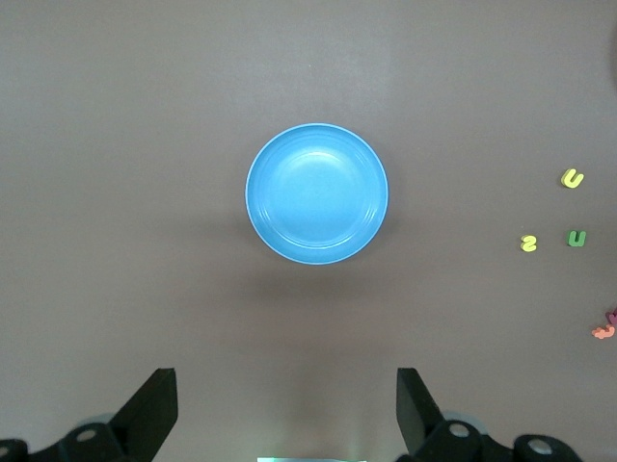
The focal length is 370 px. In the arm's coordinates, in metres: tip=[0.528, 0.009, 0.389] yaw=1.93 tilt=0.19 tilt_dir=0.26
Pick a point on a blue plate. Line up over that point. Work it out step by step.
Blue plate: at (317, 193)
Going straight down, the gripper lands at: (308, 204)
Gap right in the image: about 0.013 m
Gap up in the image: about 0.015 m
Image right, in the arm's axes = (cos(yaw), sin(yaw)) = (cos(1.93), sin(1.93)) = (-0.352, 0.936)
Image up, in the arm's axes = (-sin(yaw), cos(yaw)) = (-0.936, -0.352)
Move = gap right * image right + gap up * image up = 0.013 * (-0.352, 0.936) + 0.015 * (-0.936, -0.352) = (-0.019, 0.007) m
Goal = tip + move = (0.528, 0.009) + (-0.019, 0.007) = (0.509, 0.016) m
Distance to move = sqrt((-0.019)^2 + 0.007^2) = 0.02025 m
Lined up to begin with (within 0.02 m)? 0.02025 >= 0.02, so no
